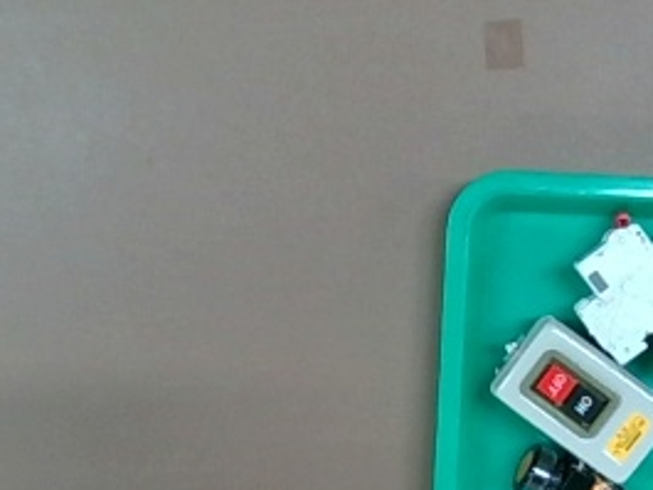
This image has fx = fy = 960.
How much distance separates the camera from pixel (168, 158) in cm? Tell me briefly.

That's 63.0 centimetres.

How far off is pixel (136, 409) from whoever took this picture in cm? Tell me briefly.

I'd say 63.7 centimetres.

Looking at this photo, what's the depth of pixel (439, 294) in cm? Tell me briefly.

Roughly 60.8 centimetres from the viewpoint.

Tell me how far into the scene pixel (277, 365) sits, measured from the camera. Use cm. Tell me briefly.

62.3 centimetres.

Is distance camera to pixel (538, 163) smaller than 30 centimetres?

no

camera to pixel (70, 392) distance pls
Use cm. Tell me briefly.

The camera is 64.3 centimetres from pixel (70, 392).

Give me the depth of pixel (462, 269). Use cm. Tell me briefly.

It's roughly 58.2 centimetres from the lens.

